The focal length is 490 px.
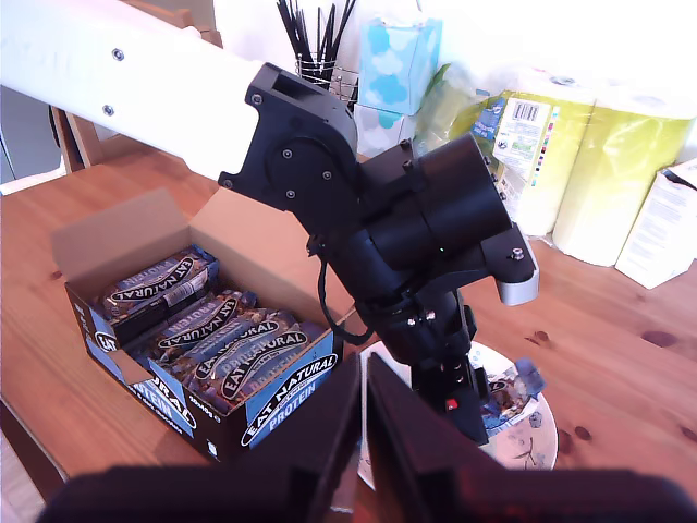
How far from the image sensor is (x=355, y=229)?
0.28m

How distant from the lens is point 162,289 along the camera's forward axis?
511 mm

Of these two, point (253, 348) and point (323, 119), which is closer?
point (323, 119)

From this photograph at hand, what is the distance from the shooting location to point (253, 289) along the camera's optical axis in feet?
1.76

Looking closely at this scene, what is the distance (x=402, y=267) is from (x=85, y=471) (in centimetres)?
32.7

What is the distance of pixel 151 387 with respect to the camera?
16.78 inches

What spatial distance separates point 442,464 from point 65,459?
448 millimetres

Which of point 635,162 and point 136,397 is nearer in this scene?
point 136,397

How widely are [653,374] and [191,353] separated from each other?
1.574 ft

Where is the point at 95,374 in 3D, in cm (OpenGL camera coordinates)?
(-25.9, -10.9, -49.2)

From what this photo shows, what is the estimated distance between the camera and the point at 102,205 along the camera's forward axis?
2.468 feet

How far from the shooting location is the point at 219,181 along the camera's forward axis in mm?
267

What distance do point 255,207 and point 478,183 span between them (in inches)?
13.17

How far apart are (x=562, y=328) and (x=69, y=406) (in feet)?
1.73

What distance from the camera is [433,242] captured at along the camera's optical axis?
27.5 cm

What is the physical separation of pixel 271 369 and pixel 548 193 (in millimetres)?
473

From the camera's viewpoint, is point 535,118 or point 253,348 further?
point 535,118

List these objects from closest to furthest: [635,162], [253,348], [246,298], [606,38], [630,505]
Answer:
[630,505], [253,348], [246,298], [635,162], [606,38]

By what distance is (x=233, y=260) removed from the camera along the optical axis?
536mm

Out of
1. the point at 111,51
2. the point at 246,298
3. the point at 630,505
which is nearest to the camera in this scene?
the point at 630,505

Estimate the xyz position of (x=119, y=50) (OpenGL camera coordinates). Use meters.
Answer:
(-0.113, 0.102, -0.236)

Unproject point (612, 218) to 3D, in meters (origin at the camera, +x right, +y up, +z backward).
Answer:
(0.338, 0.060, -0.652)

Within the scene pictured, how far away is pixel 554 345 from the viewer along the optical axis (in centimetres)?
55.9
